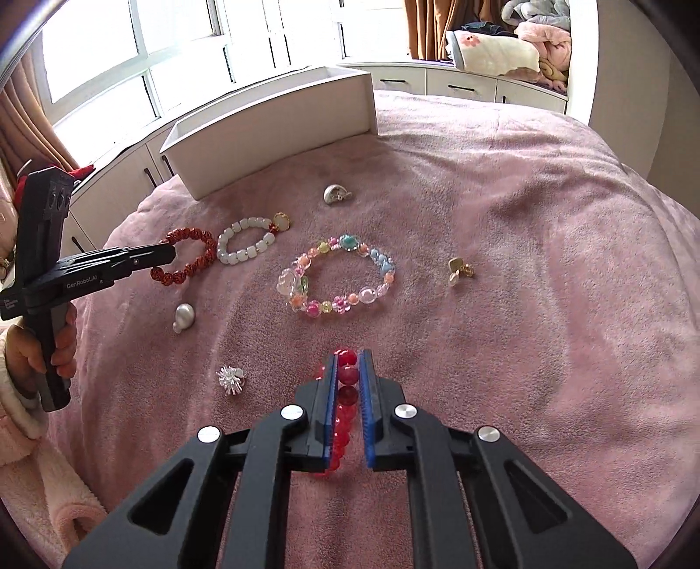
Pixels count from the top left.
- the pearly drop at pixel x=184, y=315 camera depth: 19.5 centimeters
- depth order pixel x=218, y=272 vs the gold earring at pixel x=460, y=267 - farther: Pixel x=218, y=272
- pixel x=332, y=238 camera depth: 22.2 centimeters
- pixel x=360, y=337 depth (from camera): 17.2 centimeters
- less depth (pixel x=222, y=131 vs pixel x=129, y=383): Pixel x=129, y=383
